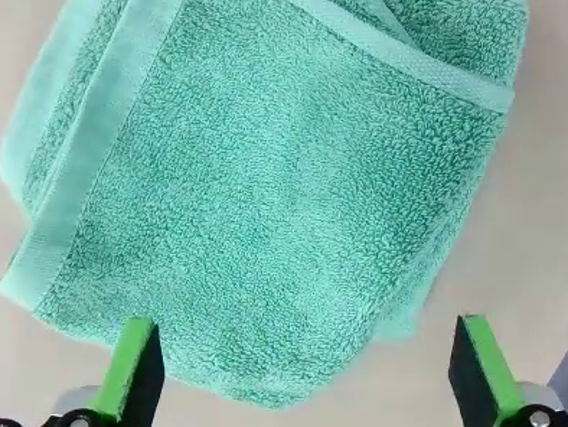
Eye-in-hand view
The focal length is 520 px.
Operator: How far is pixel <183, 212> from me, looking through this camera?
Robot: 219 mm
Operator: What depth would a depth sensor at the camera report for pixel <153, 251>?
Robot: 220 mm
Operator: Depth reading at pixel <39, 12>?
Robot: 246 mm
